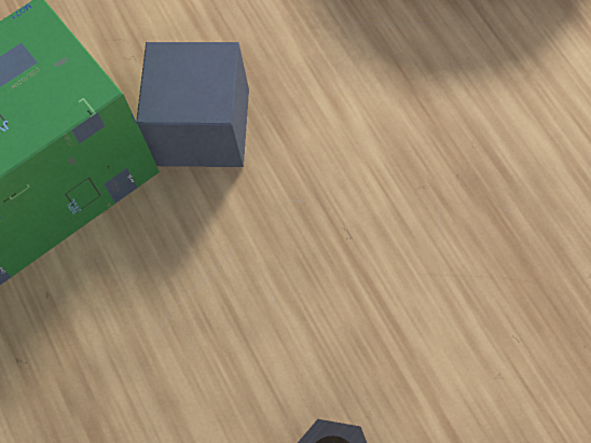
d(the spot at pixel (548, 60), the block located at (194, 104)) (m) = 0.18
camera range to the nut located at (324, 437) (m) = 0.39
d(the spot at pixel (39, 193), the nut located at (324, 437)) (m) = 0.16
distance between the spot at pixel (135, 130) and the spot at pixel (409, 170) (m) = 0.13
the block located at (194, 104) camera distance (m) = 0.43
